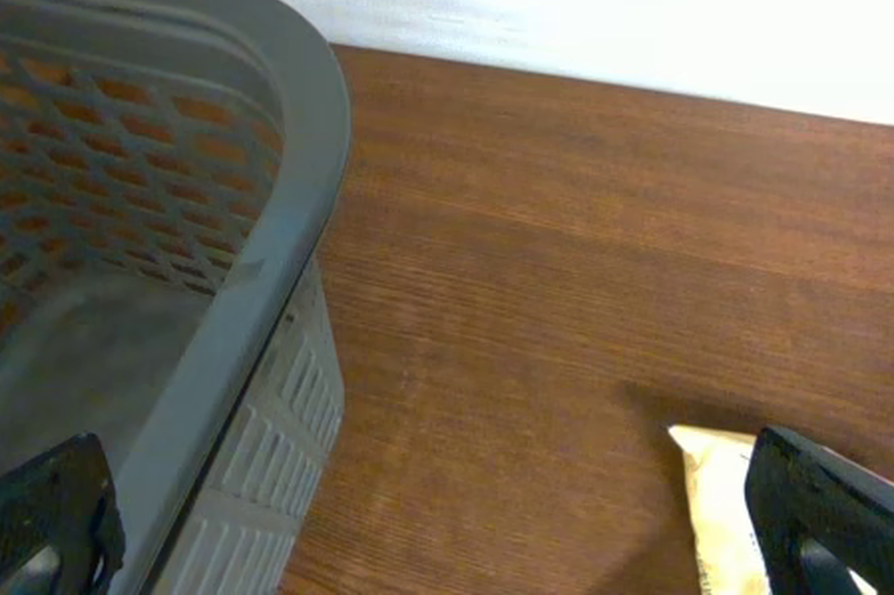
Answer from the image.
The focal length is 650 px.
required lateral move for the grey basket located at [94, 138] ... left
the grey basket located at [94, 138] forward separation from fingertips along the gripper's pointing direction (centimeters) ... 21.2
